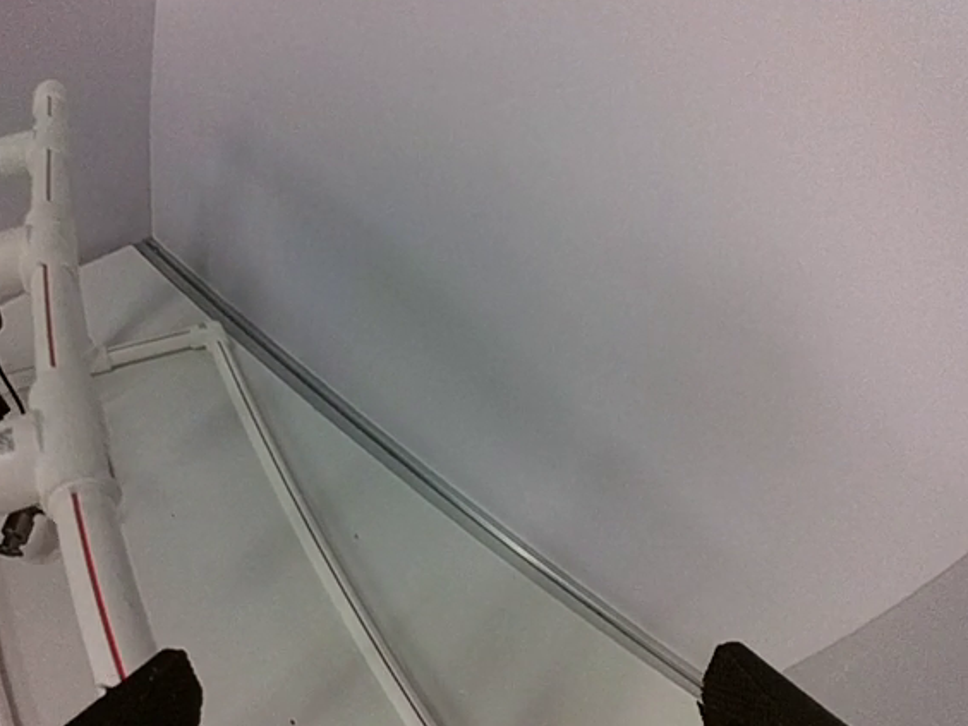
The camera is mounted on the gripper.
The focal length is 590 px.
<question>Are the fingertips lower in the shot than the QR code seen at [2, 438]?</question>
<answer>yes</answer>
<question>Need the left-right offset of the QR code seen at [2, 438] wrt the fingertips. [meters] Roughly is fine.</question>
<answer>left 0.18</answer>
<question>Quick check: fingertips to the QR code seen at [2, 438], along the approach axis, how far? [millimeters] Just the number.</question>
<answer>99</answer>
